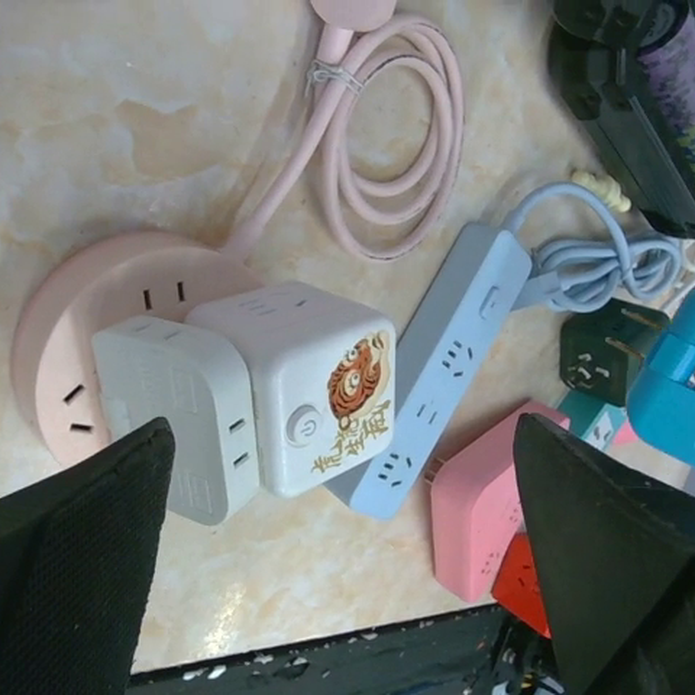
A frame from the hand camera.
> In a horizontally flipped copy of this photo, which side of the pink power strip would the pink round socket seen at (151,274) be on: right or left?
right
> Pulled directly away from the camera, would the pink round socket lead the way ahead of the pink power strip?
no
> If you stood facing the lens, would the pink power strip be on your right compared to the pink round socket?
no
> A curtain is lowered over the photo from its top edge. Which of the pink round socket or the pink power strip gets covered first?
the pink round socket
